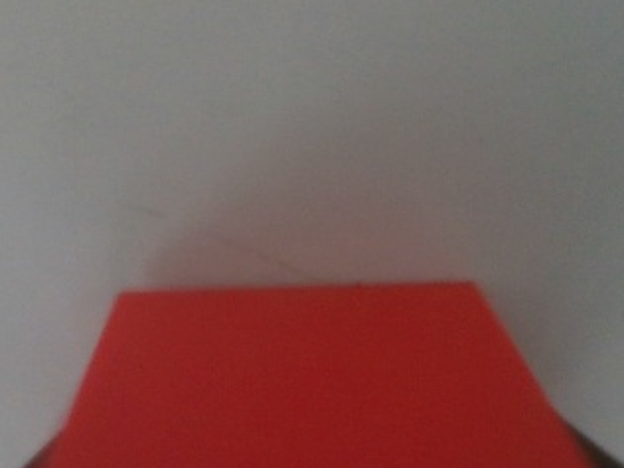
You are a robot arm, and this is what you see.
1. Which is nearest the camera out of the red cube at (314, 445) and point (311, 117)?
red cube at (314, 445)
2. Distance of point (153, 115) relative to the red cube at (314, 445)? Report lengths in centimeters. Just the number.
5.2
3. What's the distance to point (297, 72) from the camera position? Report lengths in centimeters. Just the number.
11.5
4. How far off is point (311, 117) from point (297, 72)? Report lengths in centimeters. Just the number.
0.6
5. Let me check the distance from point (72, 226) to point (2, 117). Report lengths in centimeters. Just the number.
1.7
